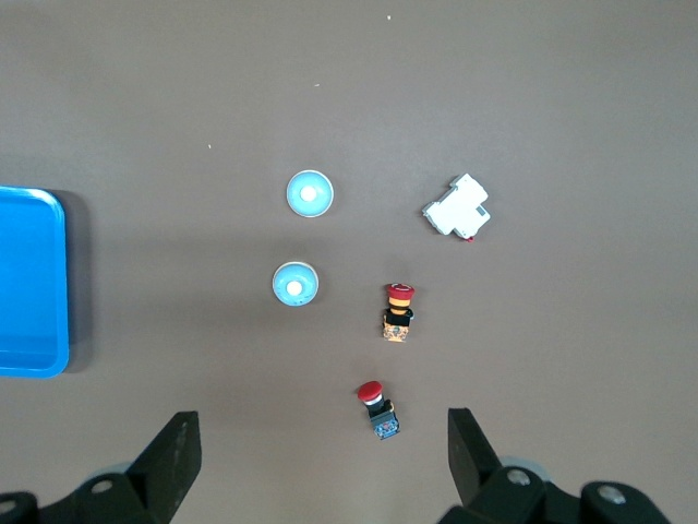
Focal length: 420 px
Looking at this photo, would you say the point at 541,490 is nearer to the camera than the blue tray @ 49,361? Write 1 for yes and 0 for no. 1
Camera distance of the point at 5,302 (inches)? 24in or so.
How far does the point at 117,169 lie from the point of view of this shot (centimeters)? About 58cm from the camera.
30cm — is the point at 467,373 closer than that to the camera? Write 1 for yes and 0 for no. 0
